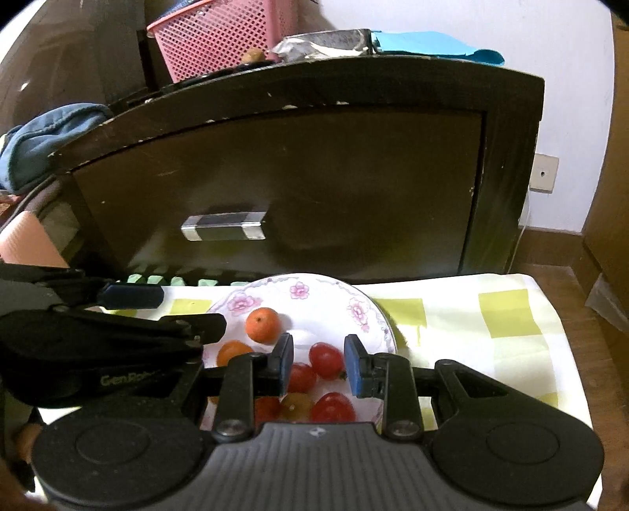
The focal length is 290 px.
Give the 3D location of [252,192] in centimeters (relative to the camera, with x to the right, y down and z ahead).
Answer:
(-5.9, -7.4, 25.4)

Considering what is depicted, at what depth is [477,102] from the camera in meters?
0.158

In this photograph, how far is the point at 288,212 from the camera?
0.262m

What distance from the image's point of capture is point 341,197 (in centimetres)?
24.1

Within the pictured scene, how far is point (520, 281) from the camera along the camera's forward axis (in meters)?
0.250

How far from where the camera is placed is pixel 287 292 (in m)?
0.286

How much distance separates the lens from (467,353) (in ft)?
0.727

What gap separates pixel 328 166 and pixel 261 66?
16.3cm

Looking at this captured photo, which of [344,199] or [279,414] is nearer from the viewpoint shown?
[279,414]

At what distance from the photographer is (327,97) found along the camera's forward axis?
0.182 meters

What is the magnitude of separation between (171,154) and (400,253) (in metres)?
0.238

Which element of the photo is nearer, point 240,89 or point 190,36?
point 240,89

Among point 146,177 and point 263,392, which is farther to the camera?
point 146,177

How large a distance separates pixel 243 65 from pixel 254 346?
0.298m

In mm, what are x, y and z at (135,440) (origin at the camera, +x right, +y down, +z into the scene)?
(-38, 35, 45)

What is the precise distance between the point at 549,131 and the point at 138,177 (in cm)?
77.7

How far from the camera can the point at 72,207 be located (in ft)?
1.029
